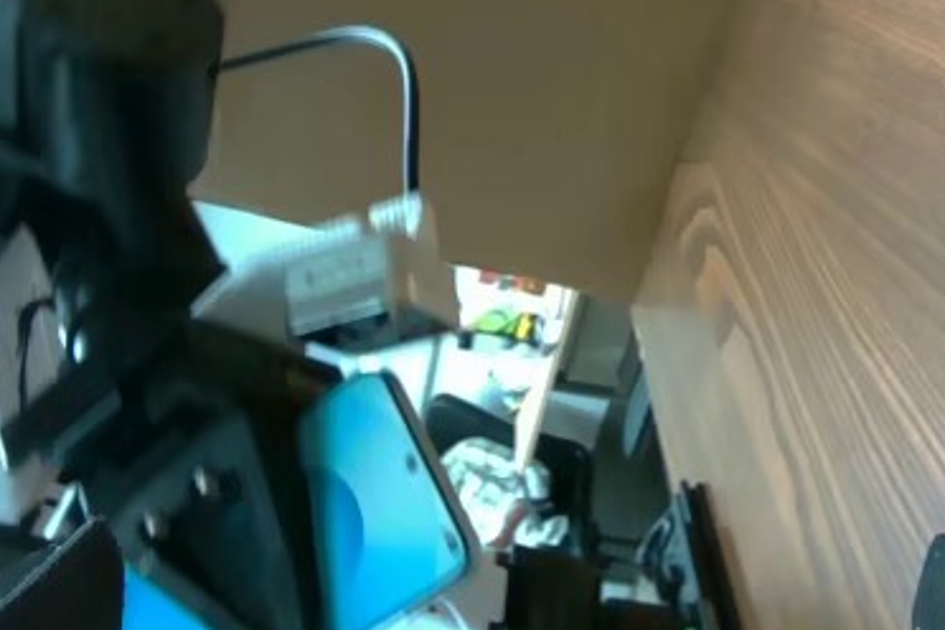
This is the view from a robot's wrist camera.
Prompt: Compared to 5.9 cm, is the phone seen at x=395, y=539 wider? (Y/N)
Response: N.

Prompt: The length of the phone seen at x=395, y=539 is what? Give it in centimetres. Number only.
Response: 6.4

